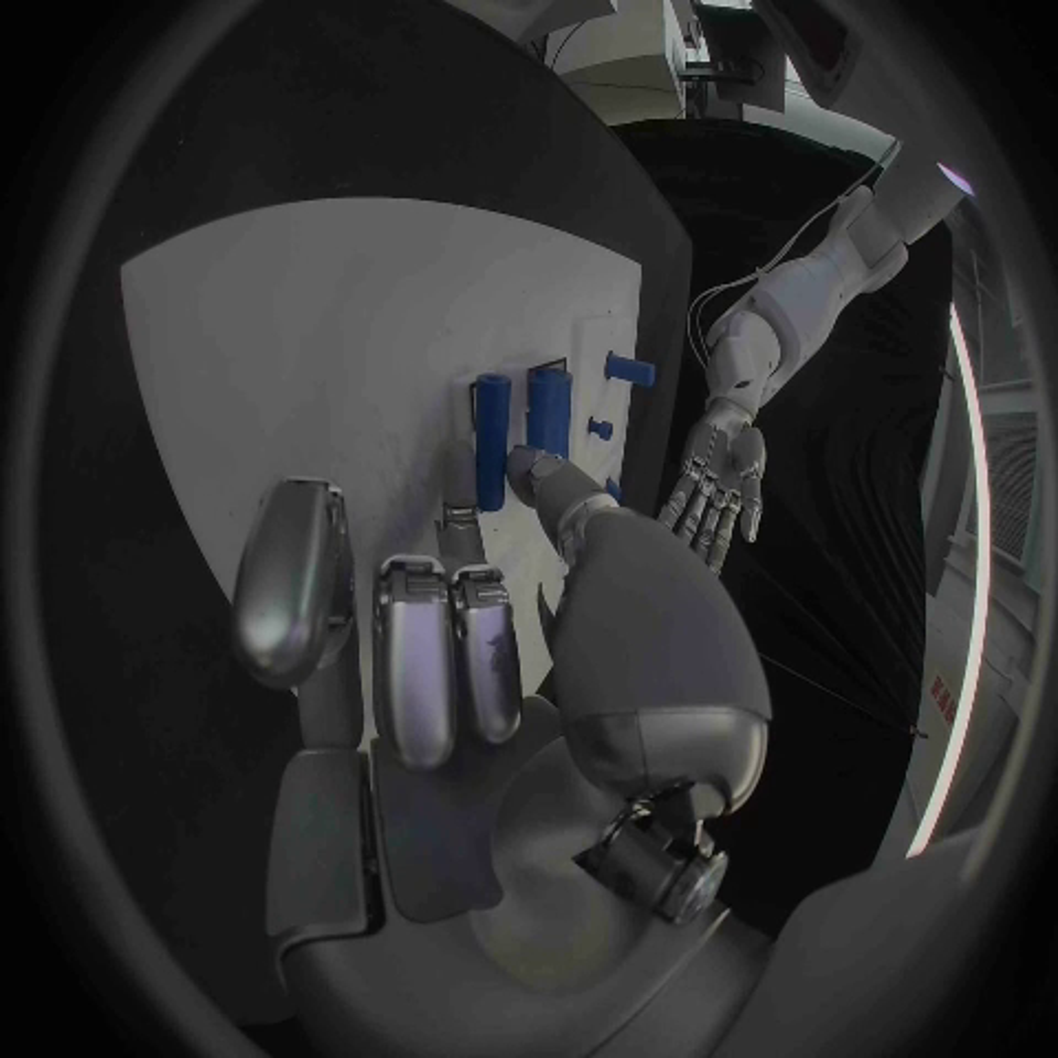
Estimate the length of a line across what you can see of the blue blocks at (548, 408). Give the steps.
Physical size: about 2.5 cm
Edge pixels: (527, 408), (569, 408)
Apparent size = 569 - 527 = 42 px
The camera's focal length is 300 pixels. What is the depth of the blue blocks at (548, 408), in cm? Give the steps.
Distance from the camera = focal length * physical size / apparent size = 300 * 2.5 / 42 = 17.9 cm
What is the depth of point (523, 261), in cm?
15.3
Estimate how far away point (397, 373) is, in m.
0.12
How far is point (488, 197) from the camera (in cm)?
12.0
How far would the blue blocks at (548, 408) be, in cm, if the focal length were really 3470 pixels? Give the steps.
Distance from the camera = focal length * physical size / apparent size = 3470 * 2.5 / 42 = 206.5 cm
